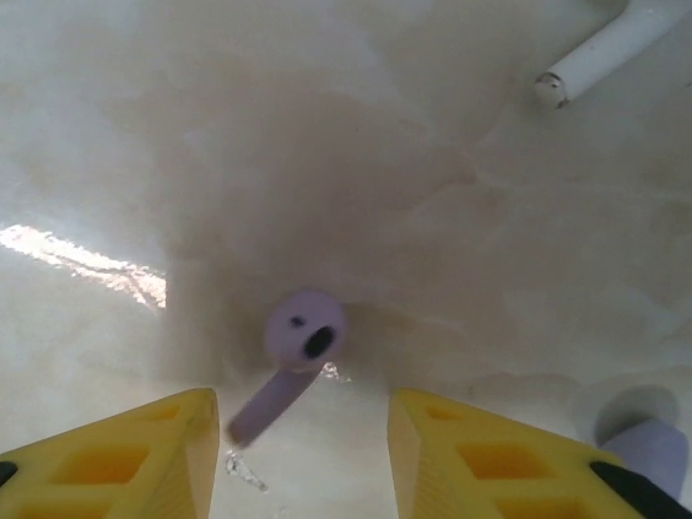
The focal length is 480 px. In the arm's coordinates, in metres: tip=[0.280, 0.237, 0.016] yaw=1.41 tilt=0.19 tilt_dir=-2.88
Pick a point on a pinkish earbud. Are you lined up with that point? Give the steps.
Pinkish earbud: pixel (307, 325)
Spot straight below the gripper: (306, 391)
Offset right in the picture ≈ 0.001 m
Offset up in the picture ≈ 0.015 m
Picture right, in the arm's axes = (cos(yaw), sin(yaw)) = (cos(1.41), sin(1.41)) = (0.160, 0.987)
Picture up, in the arm's axes = (-sin(yaw), cos(yaw)) = (-0.987, 0.160)
Move = offset right · picture right + offset up · picture up = 0.001 · (0.160, 0.987) + 0.015 · (-0.987, 0.160) = (-0.015, 0.003) m
Goal = tip + move = (0.280, 0.237) + (-0.015, 0.003) = (0.265, 0.240) m
Distance to move = √((-0.015)² + 0.003²) = 0.015 m
Lined up (within 0.02 m)? 0.015 < 0.02, so yes
